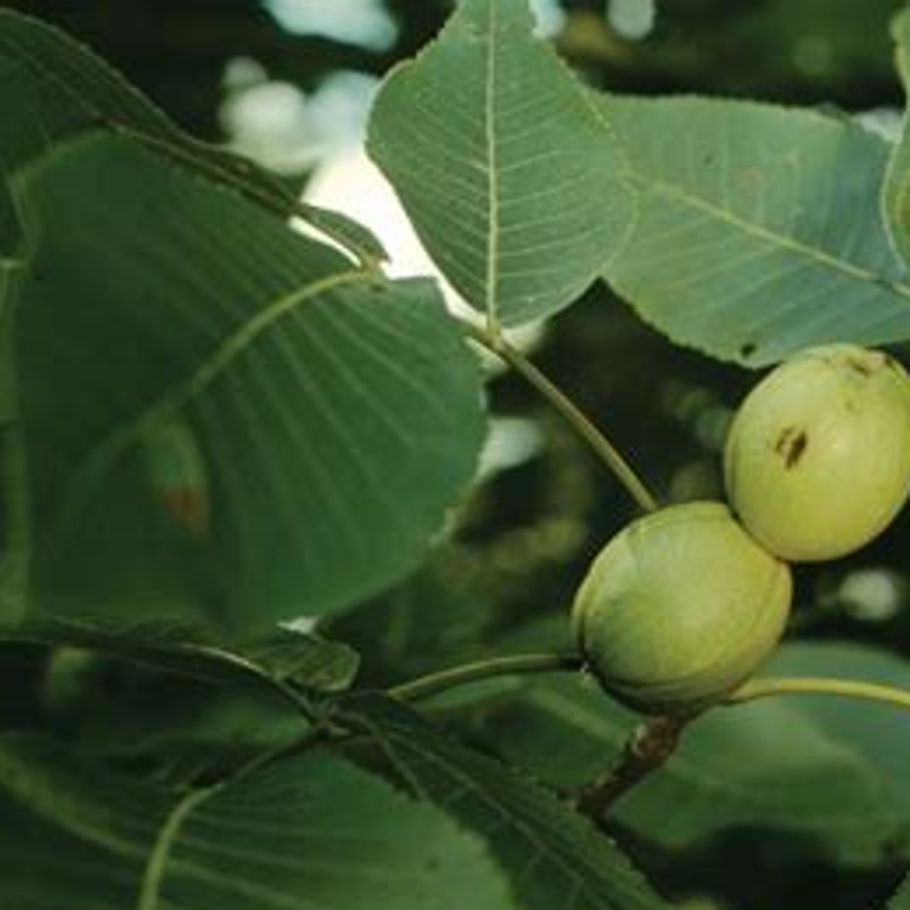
Depth reading at the green nut located at (680, 610), in centimetres?
Answer:
45.4 centimetres.
Check if the pair of green nuts is closer to camera than the green leaf located at (782, 761). Answer yes or no.
Answer:
Yes.
Which is closer: the spot at pixel (495, 701), the spot at pixel (106, 512)?
Answer:
The spot at pixel (106, 512).
is the camera less than 80 centimetres away from the spot at pixel (127, 285)
Answer yes or no.
Answer:
Yes.
Report the depth value at the spot at pixel (113, 320). Use centimetres.
Answer:
36.7 centimetres.
